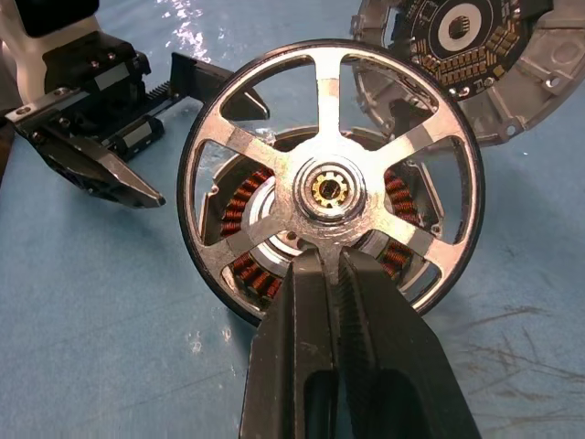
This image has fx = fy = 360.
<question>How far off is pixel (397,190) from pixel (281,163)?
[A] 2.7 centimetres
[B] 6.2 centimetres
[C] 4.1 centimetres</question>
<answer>C</answer>
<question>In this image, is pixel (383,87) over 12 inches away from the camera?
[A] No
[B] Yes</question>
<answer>A</answer>
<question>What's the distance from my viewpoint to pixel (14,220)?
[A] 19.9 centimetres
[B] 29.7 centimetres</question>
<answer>A</answer>
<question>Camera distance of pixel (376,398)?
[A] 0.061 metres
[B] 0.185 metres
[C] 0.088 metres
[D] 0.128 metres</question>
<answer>A</answer>
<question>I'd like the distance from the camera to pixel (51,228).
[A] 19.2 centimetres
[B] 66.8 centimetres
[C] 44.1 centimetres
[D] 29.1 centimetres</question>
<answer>A</answer>
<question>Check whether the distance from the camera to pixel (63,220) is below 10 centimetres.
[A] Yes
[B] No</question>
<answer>B</answer>
